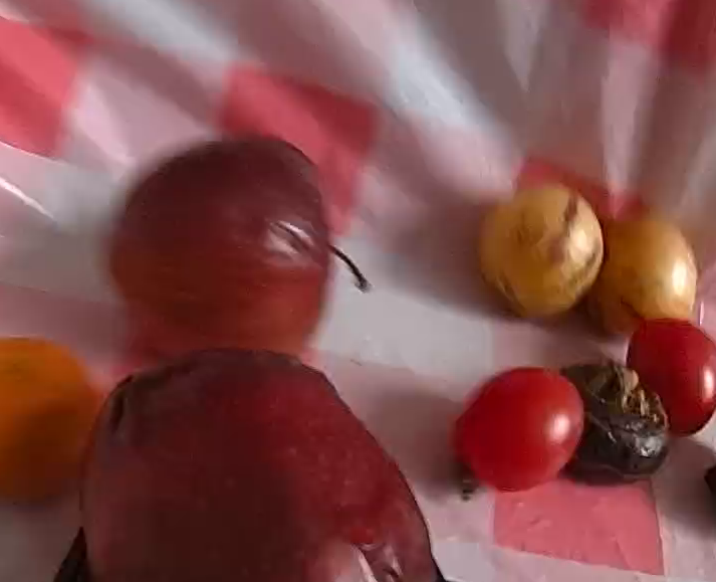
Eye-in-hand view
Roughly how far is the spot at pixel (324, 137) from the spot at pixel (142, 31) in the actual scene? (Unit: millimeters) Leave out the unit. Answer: 77
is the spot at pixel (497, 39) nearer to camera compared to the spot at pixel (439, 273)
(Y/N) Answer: Y
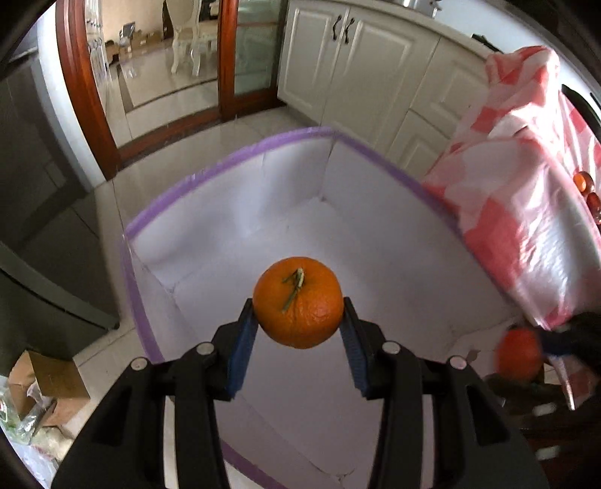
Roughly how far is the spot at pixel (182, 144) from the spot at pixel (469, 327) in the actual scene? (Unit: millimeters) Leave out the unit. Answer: 1309
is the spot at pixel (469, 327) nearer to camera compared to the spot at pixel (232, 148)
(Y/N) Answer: Y
